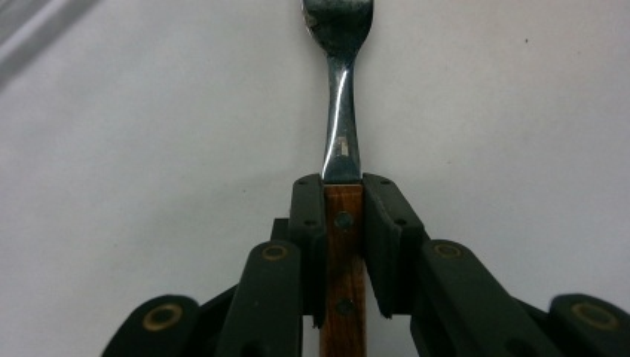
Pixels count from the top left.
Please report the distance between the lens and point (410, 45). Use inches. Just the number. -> 4.6
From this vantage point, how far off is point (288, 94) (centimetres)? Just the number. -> 11.6
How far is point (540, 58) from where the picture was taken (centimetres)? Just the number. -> 11.6
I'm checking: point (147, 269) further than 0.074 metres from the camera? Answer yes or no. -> Yes
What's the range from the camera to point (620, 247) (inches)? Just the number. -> 4.6
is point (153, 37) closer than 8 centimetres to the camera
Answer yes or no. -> No
